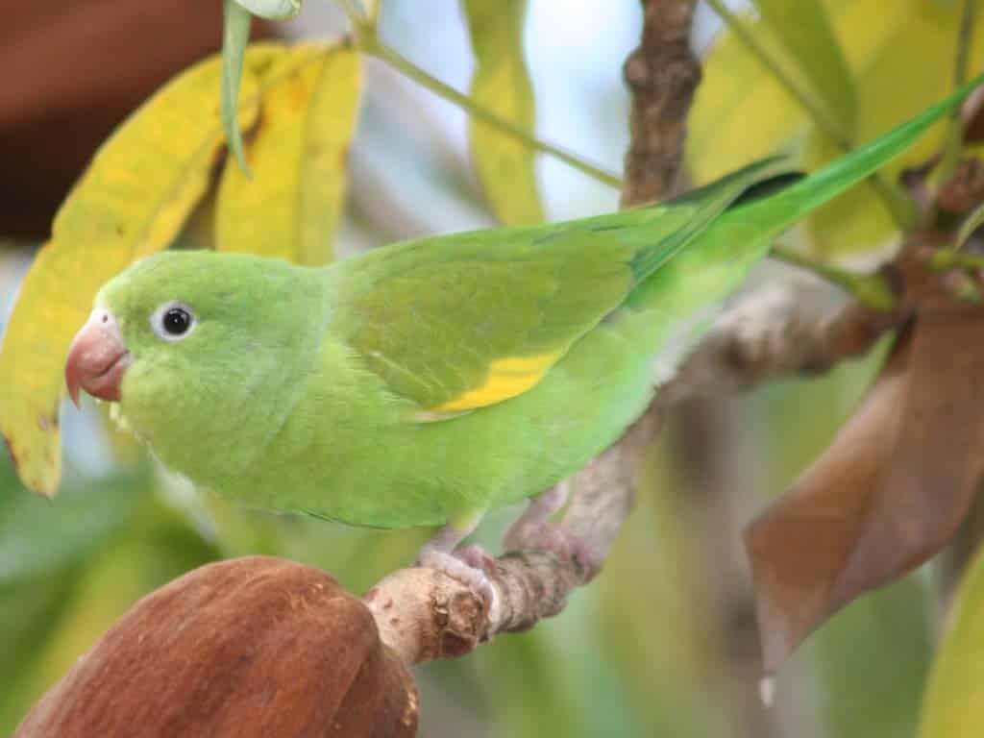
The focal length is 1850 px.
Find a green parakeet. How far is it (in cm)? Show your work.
Location: (431, 354)
Edges: (73, 395), (954, 98)
Apparent size = √((954 - 73)² + (395 - 98)²) = 930 px
Real size ≈ 21.2 cm
Distance = focal length × real size / apparent size = 1850 × 21.2 / 930 = 42.2 cm
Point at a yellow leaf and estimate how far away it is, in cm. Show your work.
Location: (294, 159)
Edges: (262, 254), (332, 45)
Apparent size = √((332 - 262)² + (254 - 45)²) = 220 px
Real size ≈ 5.4 cm
Distance = focal length × real size / apparent size = 1850 × 5.4 / 220 = 45.4 cm
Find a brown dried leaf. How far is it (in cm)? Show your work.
Location: (822, 518)
Edges: (766, 668), (907, 334)
Apparent size = √((907 - 766)² + (668 - 334)²) = 363 px
Real size ≈ 8.1 cm
Distance = focal length × real size / apparent size = 1850 × 8.1 / 363 = 41.3 cm
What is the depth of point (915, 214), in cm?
45.4
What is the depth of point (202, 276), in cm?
40.2
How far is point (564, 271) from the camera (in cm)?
44.0
